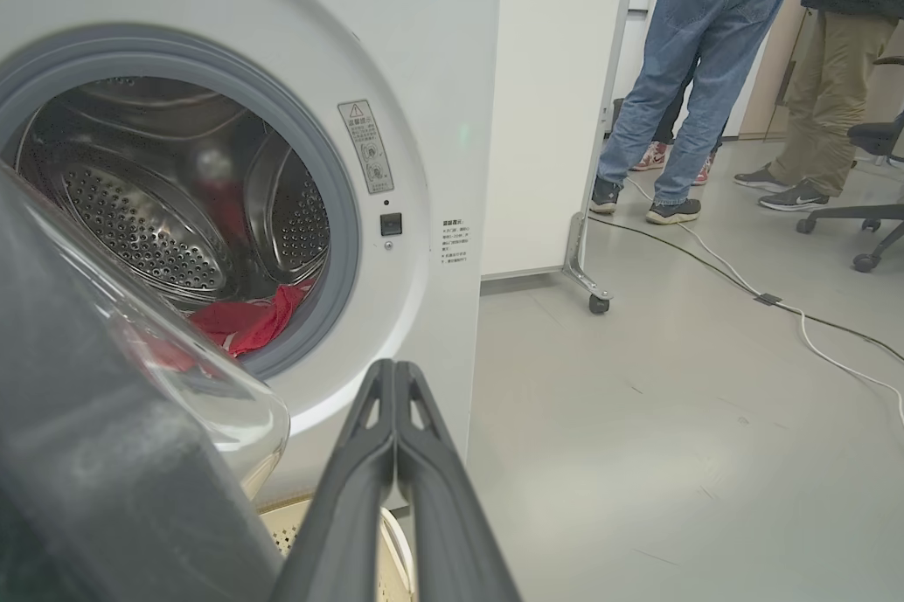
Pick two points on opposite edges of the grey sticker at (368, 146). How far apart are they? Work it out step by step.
True size: about 7.7 cm
Edges: (352, 102), (385, 191)
Size in the image = sqrt((385 - 352)^2 + (191 - 102)^2) = 95 px
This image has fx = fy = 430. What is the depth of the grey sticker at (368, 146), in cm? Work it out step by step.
Depth = focal length * true size / size in the image = 430 * 7.7 / 95 = 34.9 cm
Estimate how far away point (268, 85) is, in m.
0.317
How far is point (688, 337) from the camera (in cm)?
103.8
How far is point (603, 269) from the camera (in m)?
1.367
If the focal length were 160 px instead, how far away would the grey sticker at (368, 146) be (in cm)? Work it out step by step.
Depth = focal length * true size / size in the image = 160 * 7.7 / 95 = 13.0 cm
